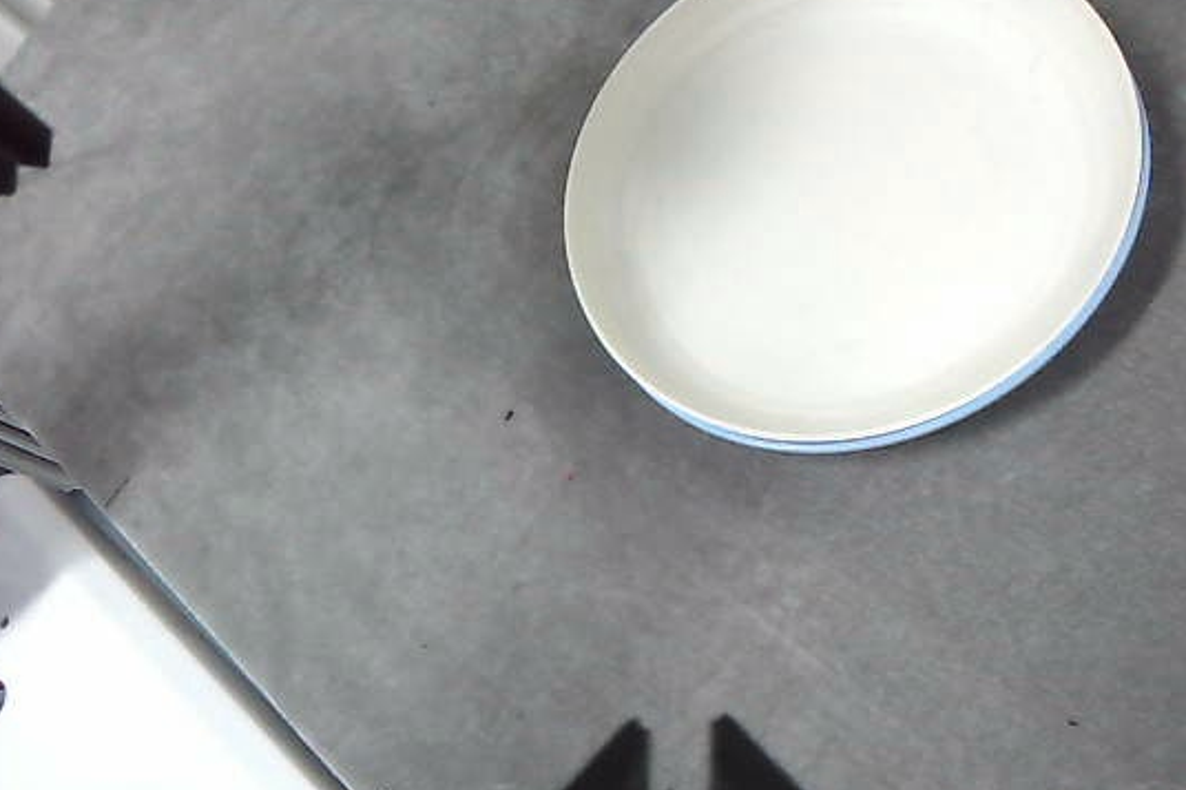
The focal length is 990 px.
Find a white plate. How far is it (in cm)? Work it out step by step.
Pixel: (861, 202)
Edges: (563, 219), (1140, 219)
Size in pixels = 1140 - 563 = 577 px
Real size ≈ 20.5 cm
Distance from the camera = focal length * real size / size in pixels = 990 * 20.5 / 577 = 35.2 cm
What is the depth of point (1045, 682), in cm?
30.6
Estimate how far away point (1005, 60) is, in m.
0.365
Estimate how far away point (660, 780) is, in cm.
34.1
